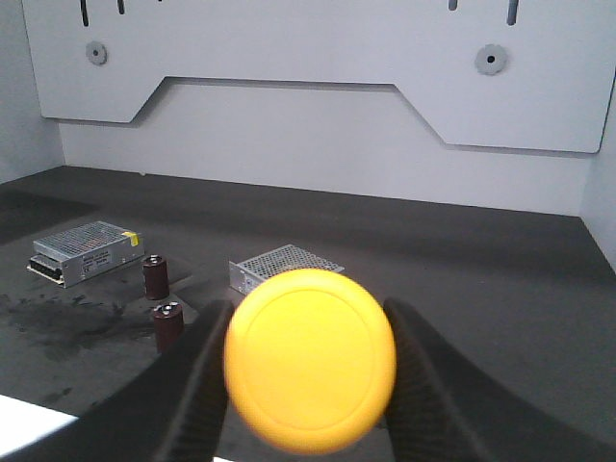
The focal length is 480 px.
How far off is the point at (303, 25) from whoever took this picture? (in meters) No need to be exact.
Roughly 0.93 m from the viewpoint.
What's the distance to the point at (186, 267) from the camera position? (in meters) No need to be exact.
Close to 0.71 m.
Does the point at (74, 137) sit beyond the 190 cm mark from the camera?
no
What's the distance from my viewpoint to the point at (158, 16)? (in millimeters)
The camera is 1013 mm from the point at (158, 16).
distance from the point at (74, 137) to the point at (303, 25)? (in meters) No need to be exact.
~0.68 m
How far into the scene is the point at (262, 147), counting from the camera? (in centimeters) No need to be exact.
Roughly 107 cm.
